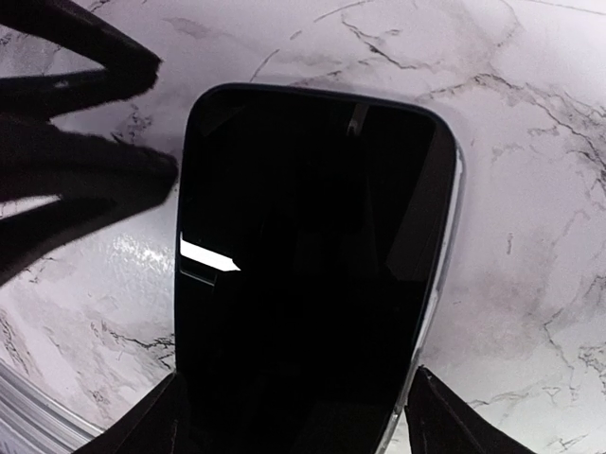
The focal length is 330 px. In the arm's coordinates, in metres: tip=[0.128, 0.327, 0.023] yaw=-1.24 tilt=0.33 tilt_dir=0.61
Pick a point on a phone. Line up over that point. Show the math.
Phone: at (303, 237)
Going straight down, the gripper lands at: (298, 390)
Offset right in the picture ≈ 0.002 m
Offset up in the picture ≈ 0.049 m
Picture right, in the arm's axes = (cos(yaw), sin(yaw)) = (cos(-1.24), sin(-1.24)) = (0.325, -0.946)
Picture up, in the arm's axes = (-sin(yaw), cos(yaw)) = (0.946, 0.325)
Move = offset right × picture right + offset up × picture up = 0.002 × (0.325, -0.946) + 0.049 × (0.946, 0.325) = (0.047, 0.014) m
New position = tip + move = (0.128, 0.327) + (0.047, 0.014) = (0.175, 0.341) m
Length of the move = √(0.047² + 0.014²) = 0.049 m
Lined up before moving (within 0.02 m)? 0.049 ≥ 0.02, so no
